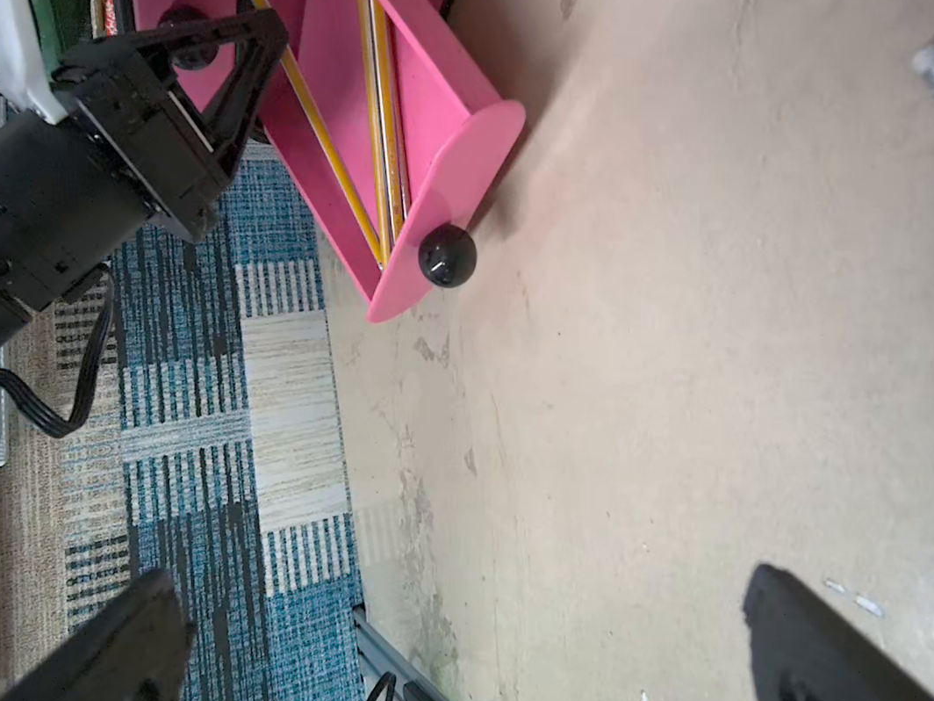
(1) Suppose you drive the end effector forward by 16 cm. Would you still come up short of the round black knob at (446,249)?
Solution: Yep.
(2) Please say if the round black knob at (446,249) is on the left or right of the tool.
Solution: Relative to the end effector, the round black knob at (446,249) falls on the left.
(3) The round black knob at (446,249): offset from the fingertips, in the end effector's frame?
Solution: The fingertips will meet the round black knob at (446,249) after a gripper-frame move of 1.0 cm left, 3.7 cm down and 21.1 cm forward.
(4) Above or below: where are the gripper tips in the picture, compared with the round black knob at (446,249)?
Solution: The gripper tips appear below the round black knob at (446,249) in the picture.
